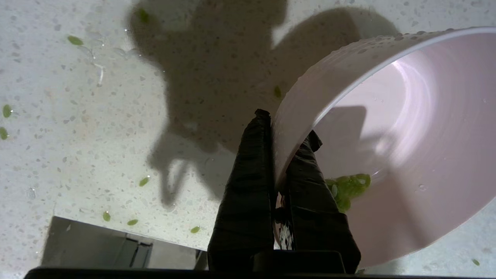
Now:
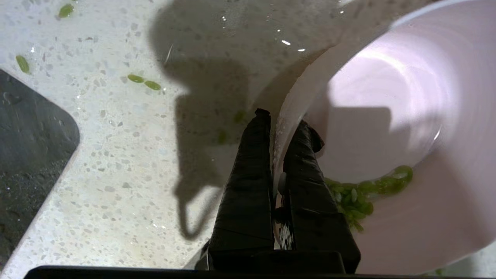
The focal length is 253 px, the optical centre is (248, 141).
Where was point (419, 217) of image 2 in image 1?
[202, 154]
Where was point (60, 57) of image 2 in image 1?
out of view
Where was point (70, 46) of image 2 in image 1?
out of view
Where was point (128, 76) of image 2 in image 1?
out of view
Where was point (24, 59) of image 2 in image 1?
out of view
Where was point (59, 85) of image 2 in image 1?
out of view
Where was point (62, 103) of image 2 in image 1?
out of view
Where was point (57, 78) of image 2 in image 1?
out of view
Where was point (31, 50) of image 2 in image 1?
out of view
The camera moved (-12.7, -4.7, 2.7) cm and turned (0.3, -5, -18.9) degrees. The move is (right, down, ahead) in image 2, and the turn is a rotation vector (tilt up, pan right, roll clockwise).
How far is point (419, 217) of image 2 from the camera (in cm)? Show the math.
Match in image 1: (202, 154)
Lens distortion: small
Corrected for the turn = (202, 154) rotated by (-0.3, 5, 18.9) degrees = (222, 143)
Shift in x = 222 - 419 = -197 px
Pixels from centre = 222 - 248 = -26 px
Depth = (focal length · move right - pixels from centre · move ahead) / shift = (253 · (-12.7) - (-26) · 2.7) / (-197) = (-3213.1 - (-70.2)) / (-197) = -3142.9 / (-197) = 16.0 cm
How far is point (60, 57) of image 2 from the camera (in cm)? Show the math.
Match in image 1: out of view, so can't triangulate
Depth ≈ 13.2 cm
